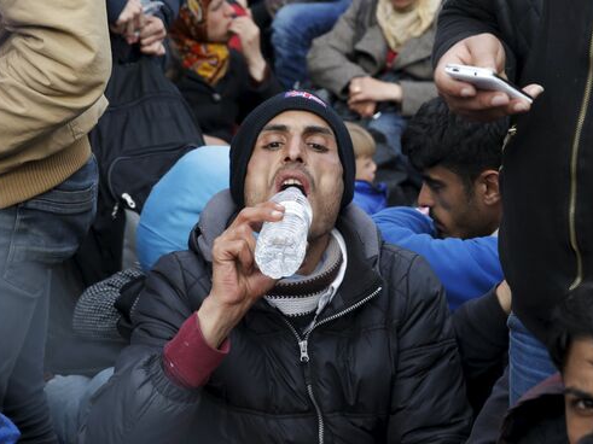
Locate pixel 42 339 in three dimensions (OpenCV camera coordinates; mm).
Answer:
(-618, 287, 3086)

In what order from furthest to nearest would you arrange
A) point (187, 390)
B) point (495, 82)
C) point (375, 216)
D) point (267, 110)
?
1. point (375, 216)
2. point (267, 110)
3. point (187, 390)
4. point (495, 82)

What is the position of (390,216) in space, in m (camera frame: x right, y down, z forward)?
(0.27, -0.02, 3.59)

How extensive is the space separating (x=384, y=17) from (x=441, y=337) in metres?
2.67

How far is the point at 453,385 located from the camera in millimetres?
2897

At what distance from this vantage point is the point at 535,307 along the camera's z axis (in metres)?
2.30

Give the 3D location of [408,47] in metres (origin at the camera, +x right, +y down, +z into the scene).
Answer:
(0.46, -0.72, 5.22)

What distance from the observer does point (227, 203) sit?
9.88ft

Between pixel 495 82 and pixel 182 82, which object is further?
pixel 182 82

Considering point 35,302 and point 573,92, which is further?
point 35,302

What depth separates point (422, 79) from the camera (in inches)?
205

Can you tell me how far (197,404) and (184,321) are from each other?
288 mm

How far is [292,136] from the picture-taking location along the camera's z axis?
9.92 ft

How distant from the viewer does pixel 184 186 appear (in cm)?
341

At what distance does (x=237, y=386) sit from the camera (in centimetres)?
276

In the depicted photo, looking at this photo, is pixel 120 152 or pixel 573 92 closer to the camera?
pixel 573 92

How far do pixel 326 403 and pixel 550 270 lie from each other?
718 millimetres

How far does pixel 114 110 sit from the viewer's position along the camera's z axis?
12.9 ft

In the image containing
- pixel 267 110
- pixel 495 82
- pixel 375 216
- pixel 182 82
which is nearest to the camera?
pixel 495 82

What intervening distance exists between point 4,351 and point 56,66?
654mm

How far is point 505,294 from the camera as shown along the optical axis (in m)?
2.96

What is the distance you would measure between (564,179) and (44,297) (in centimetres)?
136

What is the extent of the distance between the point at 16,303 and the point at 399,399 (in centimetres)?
88
